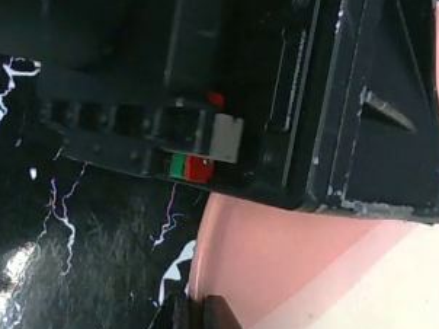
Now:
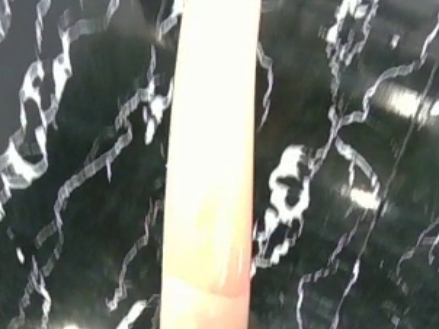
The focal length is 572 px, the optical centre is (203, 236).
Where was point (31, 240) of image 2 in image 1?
[46, 151]
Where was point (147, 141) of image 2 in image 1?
hidden
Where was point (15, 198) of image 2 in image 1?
[21, 89]
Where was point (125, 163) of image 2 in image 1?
hidden
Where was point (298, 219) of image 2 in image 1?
hidden
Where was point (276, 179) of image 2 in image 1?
hidden
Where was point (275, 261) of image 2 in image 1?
hidden
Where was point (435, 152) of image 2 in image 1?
out of view
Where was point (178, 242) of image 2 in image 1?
moved
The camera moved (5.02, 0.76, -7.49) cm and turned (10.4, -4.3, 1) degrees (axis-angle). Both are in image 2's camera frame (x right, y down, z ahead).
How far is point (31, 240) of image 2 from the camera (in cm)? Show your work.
Match in image 1: (46, 151)
Lens distortion: small
Corrected for the turn = (46, 151) rotated by (-10.4, 4.3, -1) degrees = (92, 258)
Shift in x = 92 - 31 = 61 px
Pixels from centre = 92 - 203 = -111 px
Depth = (focal length * move right - pixels from centre * move ahead) / shift = (572 * 5.02 - (-111) * (-7.49)) / 61 = (2871.44 - 831.39) / 61 = 2040.05 / 61 = 33.4 cm
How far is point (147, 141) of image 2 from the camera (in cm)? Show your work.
Match in image 1: hidden, so can't triangulate
Estimated depth: about 34.2 cm
